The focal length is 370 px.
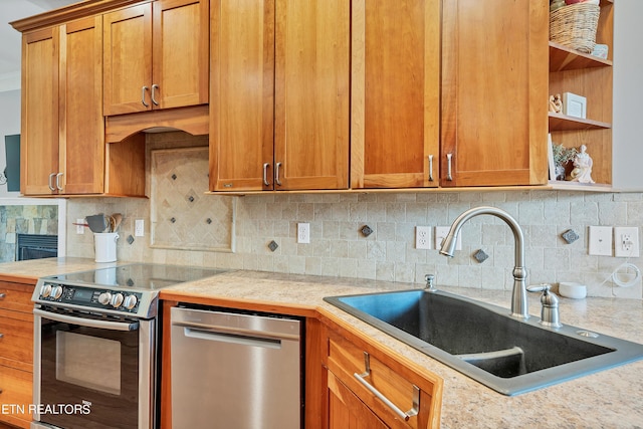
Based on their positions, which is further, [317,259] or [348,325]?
[317,259]

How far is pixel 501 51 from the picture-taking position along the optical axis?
142 cm

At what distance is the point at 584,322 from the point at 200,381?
1512 mm

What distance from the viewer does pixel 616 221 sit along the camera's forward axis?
154cm

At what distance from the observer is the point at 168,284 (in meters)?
1.86

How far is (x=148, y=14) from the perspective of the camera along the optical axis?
2.14m

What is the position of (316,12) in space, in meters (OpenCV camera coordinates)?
(-0.02, -0.95, 1.73)

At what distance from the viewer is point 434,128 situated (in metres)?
1.52

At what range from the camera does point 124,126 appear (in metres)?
2.25

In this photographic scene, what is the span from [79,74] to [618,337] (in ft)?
9.78

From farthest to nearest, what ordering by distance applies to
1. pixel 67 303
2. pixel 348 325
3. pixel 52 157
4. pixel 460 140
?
pixel 52 157 → pixel 67 303 → pixel 460 140 → pixel 348 325

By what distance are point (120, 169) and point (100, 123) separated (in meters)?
0.30

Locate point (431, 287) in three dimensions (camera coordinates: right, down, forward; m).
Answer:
(0.49, 0.33, 1.64)

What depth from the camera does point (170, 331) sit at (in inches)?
67.0

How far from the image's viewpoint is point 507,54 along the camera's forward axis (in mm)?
1407

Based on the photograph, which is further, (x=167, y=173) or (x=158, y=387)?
(x=167, y=173)

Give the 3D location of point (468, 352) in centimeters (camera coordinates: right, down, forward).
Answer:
(54, 51, 136)

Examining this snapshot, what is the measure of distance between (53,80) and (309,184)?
1966mm

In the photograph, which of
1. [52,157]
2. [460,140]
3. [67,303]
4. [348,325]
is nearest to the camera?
[348,325]

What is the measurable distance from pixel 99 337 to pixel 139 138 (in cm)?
136

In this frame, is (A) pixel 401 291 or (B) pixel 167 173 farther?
(B) pixel 167 173

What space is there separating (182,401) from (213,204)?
117 centimetres

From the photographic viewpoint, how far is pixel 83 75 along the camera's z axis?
2.33 m
